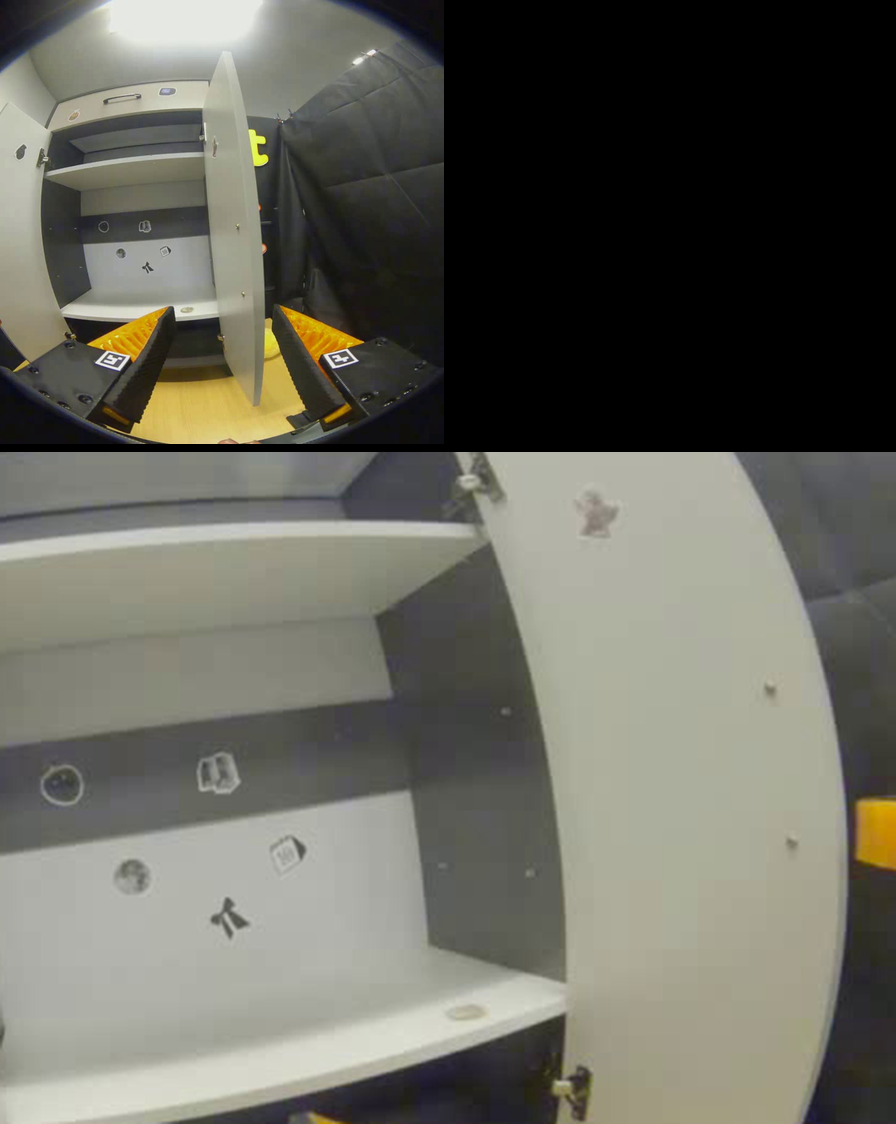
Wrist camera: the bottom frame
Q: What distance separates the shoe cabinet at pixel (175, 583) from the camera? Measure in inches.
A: Around 20.3 in.
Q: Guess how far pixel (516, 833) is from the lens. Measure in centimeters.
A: Around 67.3 cm.
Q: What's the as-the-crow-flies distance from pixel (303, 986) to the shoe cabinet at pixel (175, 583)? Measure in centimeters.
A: Around 50.5 cm.
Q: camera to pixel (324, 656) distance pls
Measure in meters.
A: Around 0.782 m.
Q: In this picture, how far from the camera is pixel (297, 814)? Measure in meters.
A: Around 0.750 m.
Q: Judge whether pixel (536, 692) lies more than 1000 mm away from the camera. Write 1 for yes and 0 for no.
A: 0
